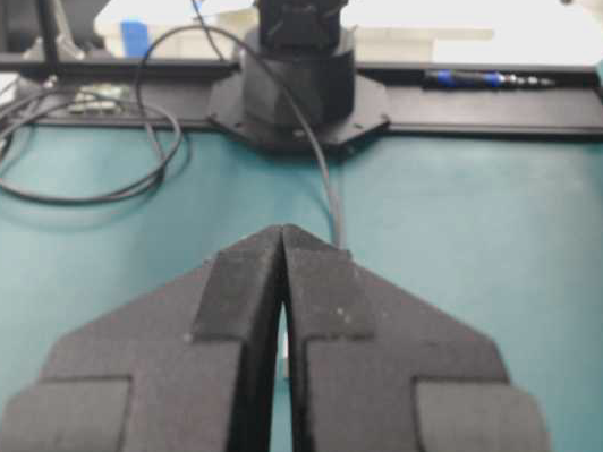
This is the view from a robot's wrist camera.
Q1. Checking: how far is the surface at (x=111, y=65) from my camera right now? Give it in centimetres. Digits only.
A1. 94.7

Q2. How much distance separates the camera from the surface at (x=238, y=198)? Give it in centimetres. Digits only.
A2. 72.6

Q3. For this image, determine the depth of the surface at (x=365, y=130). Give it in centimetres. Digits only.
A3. 77.8

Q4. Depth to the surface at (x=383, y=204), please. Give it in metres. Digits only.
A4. 0.716

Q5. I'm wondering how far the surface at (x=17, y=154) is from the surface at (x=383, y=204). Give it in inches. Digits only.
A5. 15.7

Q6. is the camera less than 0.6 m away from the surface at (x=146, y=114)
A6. No

